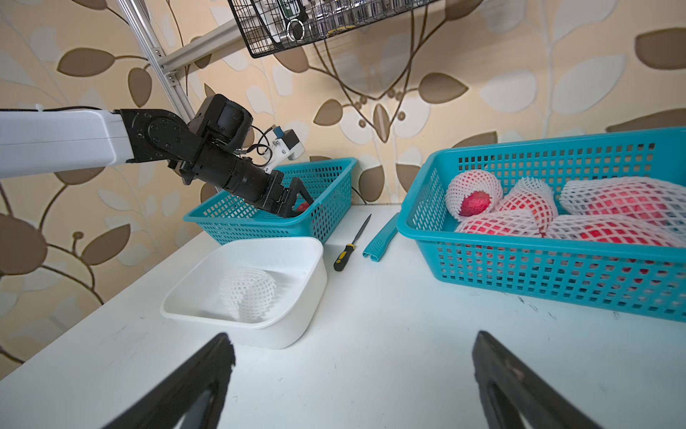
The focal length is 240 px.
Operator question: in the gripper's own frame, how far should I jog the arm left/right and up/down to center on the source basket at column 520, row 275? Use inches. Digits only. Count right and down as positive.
[7.6, 3.8]
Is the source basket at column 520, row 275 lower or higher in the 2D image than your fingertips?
higher
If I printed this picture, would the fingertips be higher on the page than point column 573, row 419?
yes
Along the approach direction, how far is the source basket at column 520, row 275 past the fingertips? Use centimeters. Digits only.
15.3
